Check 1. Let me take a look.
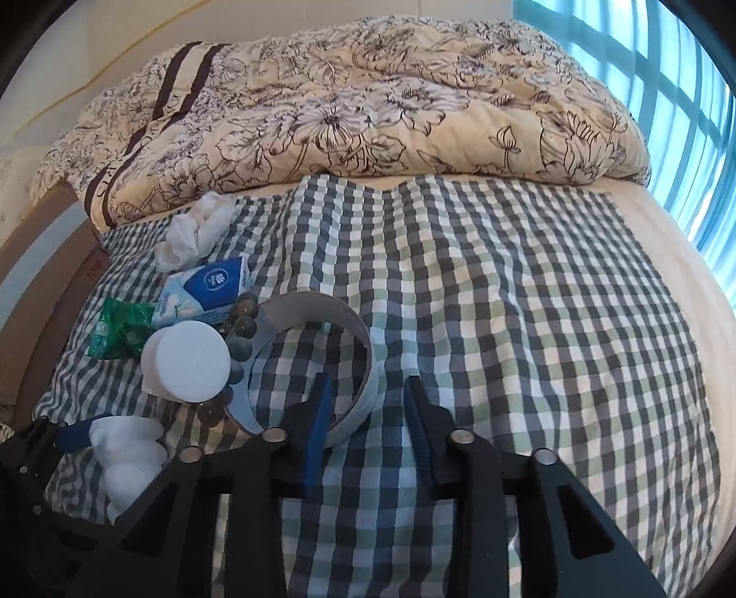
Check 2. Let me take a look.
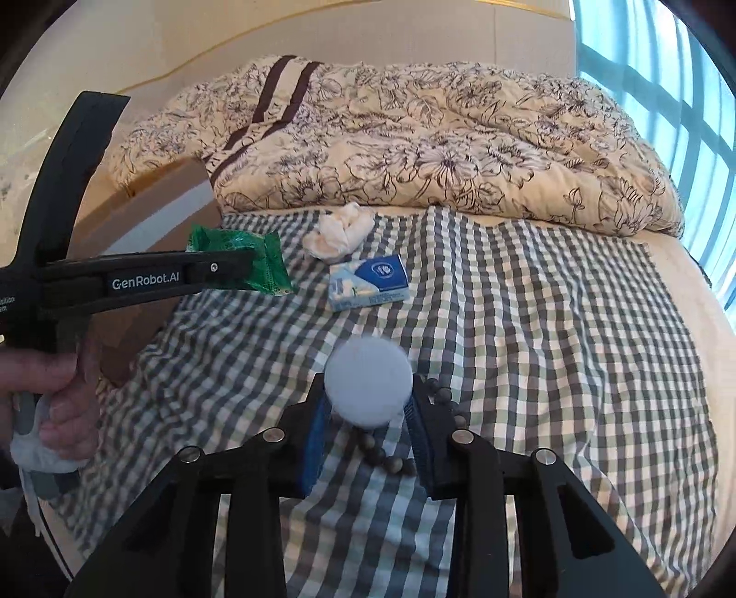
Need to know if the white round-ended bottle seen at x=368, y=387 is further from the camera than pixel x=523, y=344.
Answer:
No
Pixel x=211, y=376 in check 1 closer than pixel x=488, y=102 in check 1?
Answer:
Yes
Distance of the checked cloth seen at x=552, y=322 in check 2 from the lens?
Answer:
212 millimetres
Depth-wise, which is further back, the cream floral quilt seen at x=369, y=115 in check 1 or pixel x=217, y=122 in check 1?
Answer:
Pixel x=217, y=122 in check 1
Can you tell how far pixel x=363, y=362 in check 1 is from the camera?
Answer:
149 millimetres
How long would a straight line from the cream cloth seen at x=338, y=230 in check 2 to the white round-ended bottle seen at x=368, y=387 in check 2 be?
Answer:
224 millimetres
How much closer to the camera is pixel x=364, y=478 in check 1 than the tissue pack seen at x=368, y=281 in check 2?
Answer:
140 millimetres
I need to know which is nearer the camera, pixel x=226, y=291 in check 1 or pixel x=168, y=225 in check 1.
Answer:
Pixel x=226, y=291 in check 1
